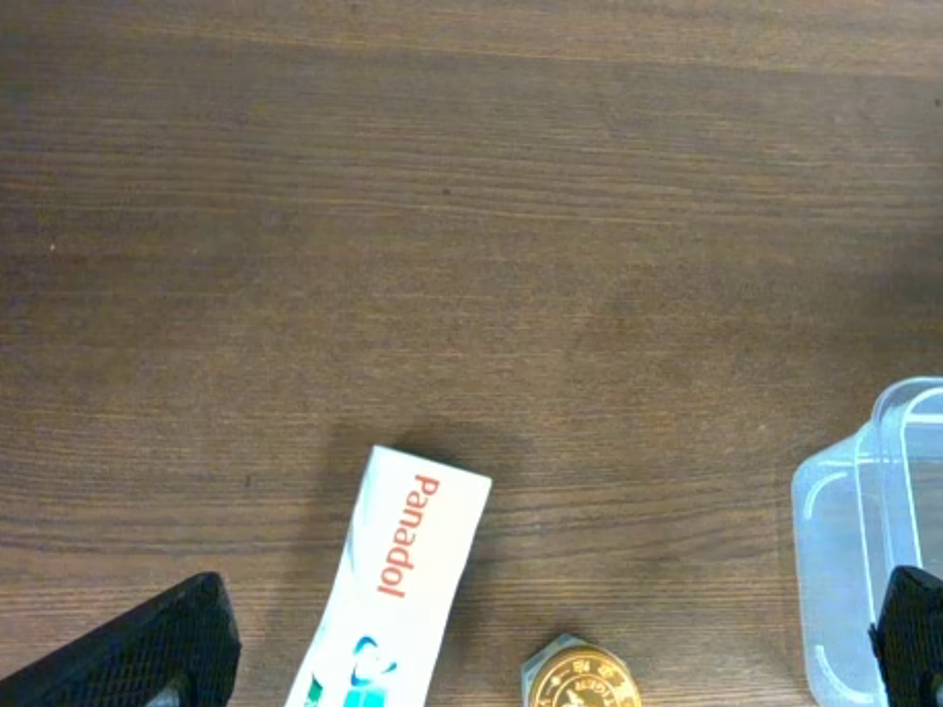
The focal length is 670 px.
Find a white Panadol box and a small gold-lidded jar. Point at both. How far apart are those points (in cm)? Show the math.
White Panadol box: pixel (366, 668), depth ≈ 24.2 cm
Small gold-lidded jar: pixel (582, 691), depth ≈ 22.9 cm
Gap in the image plane ≈ 7.8 cm
Depth gap = 24.2 − 22.9 = 1.3 cm
Total distance = √(gap in the image plane² + depth gap²) = √(7.8² + 1.3²) = 7.9 cm
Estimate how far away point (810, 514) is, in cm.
30.9
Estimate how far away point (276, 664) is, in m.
0.267
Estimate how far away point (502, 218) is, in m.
0.342
